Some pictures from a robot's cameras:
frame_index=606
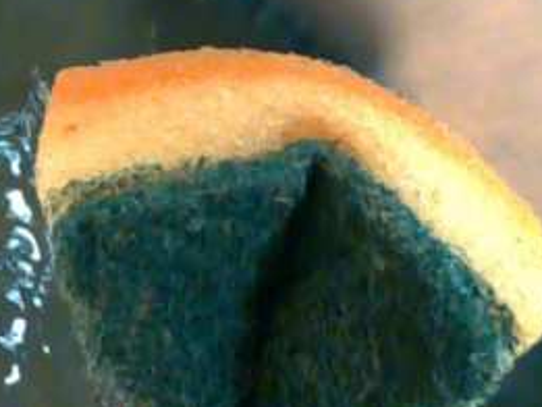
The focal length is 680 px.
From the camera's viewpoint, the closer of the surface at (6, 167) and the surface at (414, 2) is the surface at (6, 167).
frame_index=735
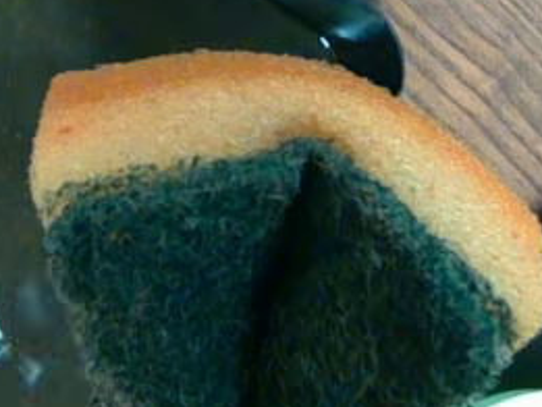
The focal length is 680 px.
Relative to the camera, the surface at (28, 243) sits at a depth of 23.5 centimeters.
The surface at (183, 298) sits 6.7 centimeters from the camera.
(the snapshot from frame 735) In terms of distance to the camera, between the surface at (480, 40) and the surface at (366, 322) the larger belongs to the surface at (480, 40).
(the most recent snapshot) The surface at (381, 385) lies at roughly 6.7 centimeters from the camera.
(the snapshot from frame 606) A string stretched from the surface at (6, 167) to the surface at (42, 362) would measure 8.0 centimeters.
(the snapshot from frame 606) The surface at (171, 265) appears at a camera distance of 6.4 centimeters.
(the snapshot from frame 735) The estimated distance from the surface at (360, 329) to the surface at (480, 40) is 25.6 centimeters.
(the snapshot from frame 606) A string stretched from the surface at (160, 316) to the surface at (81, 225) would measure 1.2 centimeters.
